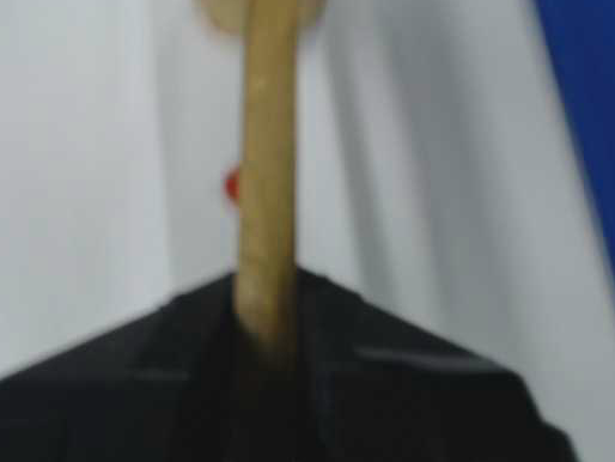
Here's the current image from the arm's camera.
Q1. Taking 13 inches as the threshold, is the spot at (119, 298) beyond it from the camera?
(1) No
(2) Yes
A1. 1

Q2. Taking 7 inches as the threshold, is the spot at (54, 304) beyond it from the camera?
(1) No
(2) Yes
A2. 2

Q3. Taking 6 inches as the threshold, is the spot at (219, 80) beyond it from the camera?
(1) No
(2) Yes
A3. 2

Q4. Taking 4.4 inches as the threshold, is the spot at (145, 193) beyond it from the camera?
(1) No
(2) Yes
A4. 2

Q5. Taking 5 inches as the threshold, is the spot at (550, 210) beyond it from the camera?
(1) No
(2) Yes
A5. 2

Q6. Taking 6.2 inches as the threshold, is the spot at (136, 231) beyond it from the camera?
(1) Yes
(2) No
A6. 1

